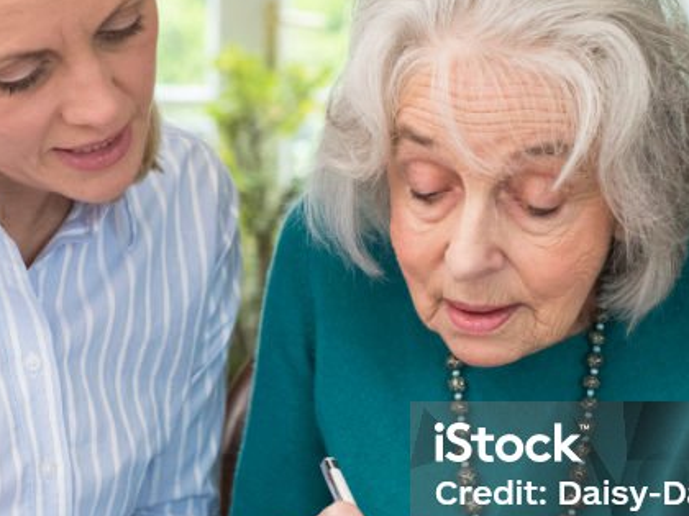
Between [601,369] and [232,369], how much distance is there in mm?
2999

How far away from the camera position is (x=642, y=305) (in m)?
1.46

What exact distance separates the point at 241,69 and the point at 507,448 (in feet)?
10.8

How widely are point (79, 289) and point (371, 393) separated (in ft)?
0.88

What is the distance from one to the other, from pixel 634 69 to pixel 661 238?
14 centimetres

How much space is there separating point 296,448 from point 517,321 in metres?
0.27

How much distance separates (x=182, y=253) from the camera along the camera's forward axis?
162 cm

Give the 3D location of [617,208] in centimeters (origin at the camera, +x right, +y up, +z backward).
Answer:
(21, 4, -137)

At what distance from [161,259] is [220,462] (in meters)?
0.21

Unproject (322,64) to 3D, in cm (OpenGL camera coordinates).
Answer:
(-6, 55, -505)

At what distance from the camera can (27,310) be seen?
147cm

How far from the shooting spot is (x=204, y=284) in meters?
1.63

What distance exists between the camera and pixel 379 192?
1.49 m

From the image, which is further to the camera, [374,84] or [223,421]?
[223,421]

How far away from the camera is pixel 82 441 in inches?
58.7

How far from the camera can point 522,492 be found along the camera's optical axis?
1492mm

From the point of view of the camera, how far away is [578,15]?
1.34 m

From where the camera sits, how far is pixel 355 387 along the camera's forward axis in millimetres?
1551

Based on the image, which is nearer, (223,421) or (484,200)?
(484,200)

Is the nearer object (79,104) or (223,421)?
(79,104)

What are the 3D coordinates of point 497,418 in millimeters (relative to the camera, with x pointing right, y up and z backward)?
(130, -137, -1527)
